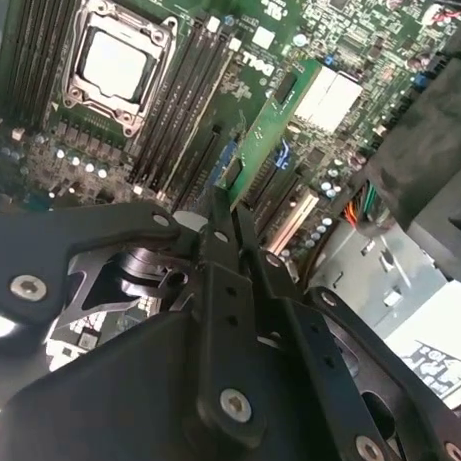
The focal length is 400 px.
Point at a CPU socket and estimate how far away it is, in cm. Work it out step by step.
Pixel: (121, 54)
Endpoints: (70, 53), (162, 80)
Size in the image = √((162 - 70)² + (80 - 53)²) = 96 px
Actual size ≈ 7.6 cm
Depth = focal length × actual size / size in the image = 400 × 7.6 / 96 = 31.7 cm
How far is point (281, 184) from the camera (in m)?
0.359
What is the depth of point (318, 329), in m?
0.097
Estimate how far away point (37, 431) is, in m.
0.055
